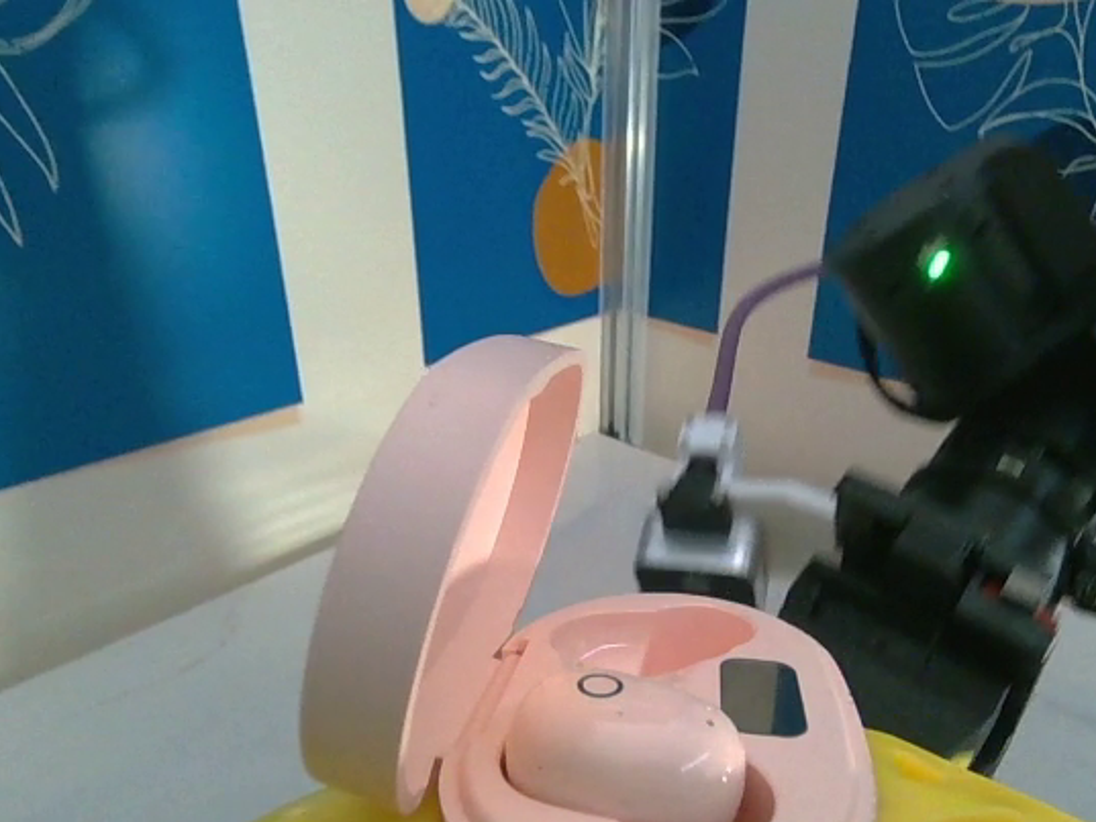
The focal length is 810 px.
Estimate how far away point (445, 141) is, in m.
0.69
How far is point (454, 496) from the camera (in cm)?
6.1
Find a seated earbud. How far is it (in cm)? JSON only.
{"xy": [637, 753], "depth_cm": 6.6}
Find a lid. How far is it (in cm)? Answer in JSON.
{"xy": [452, 515], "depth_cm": 6.1}
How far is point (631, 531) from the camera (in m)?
0.75
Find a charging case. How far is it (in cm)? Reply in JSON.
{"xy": [419, 672], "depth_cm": 6.2}
